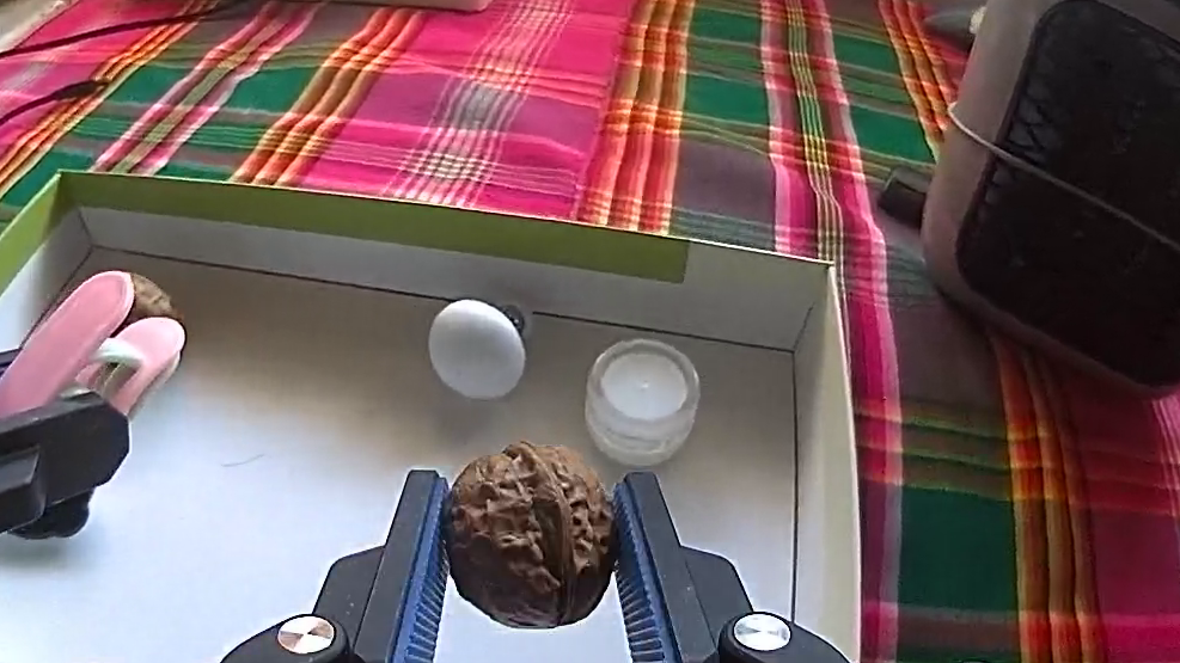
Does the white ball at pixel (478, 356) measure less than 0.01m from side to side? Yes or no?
No.
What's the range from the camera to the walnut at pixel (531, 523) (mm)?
104mm from the camera.
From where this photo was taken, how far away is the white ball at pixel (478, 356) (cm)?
That's 17.7cm.
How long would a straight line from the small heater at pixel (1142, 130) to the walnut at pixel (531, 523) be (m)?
About 0.179m apart.
